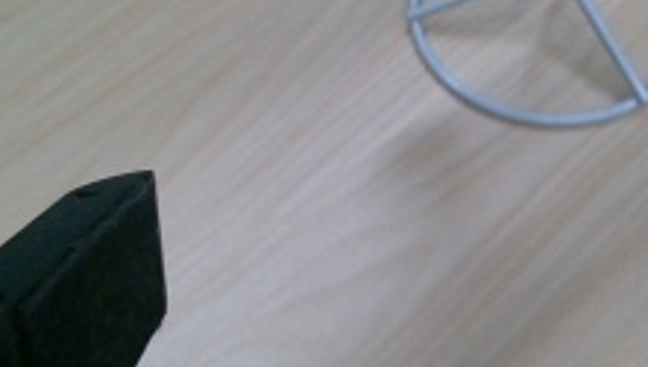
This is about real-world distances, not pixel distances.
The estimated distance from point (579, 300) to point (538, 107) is 9 cm.
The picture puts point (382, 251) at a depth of 27 cm.
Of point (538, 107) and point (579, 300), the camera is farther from point (538, 107).
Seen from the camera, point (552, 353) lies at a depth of 24 cm.
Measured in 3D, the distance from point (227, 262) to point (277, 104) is 8 cm.
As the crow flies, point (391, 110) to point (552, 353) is 13 cm.
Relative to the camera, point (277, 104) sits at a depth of 31 cm.
